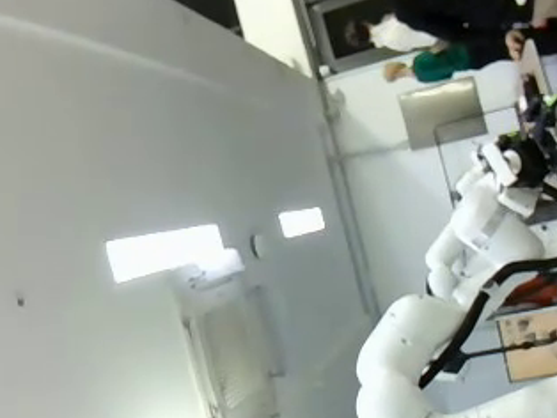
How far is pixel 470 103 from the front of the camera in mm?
5244

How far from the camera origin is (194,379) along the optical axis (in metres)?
2.756

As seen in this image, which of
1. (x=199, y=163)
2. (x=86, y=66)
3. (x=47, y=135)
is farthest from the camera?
(x=199, y=163)

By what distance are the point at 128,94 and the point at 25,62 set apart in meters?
0.659

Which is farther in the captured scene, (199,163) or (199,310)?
(199,163)

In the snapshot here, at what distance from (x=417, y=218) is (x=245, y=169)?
2.071m

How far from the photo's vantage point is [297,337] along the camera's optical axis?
3.837 m

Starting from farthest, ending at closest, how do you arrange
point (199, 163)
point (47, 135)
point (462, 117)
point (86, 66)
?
point (462, 117) > point (199, 163) > point (86, 66) > point (47, 135)

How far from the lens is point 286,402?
3.438 m

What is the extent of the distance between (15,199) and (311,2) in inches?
161.90

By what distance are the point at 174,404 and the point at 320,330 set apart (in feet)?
5.791

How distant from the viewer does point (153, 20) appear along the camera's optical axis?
3405 millimetres

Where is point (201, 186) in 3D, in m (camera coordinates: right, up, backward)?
(-0.396, 0.117, -3.330)

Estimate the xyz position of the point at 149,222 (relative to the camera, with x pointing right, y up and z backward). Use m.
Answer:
(-0.563, -0.053, -2.812)

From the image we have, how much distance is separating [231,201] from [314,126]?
2.003 metres

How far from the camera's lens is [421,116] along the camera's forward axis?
5363 millimetres

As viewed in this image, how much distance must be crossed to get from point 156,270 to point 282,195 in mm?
1678

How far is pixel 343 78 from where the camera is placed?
5.521 m

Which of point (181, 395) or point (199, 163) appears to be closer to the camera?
point (181, 395)

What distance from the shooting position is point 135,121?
9.696 ft

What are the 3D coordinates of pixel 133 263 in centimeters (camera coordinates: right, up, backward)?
(-59.1, -21.5, -260.2)

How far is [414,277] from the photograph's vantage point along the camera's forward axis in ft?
17.787

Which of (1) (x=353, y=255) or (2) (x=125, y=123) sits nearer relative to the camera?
(2) (x=125, y=123)
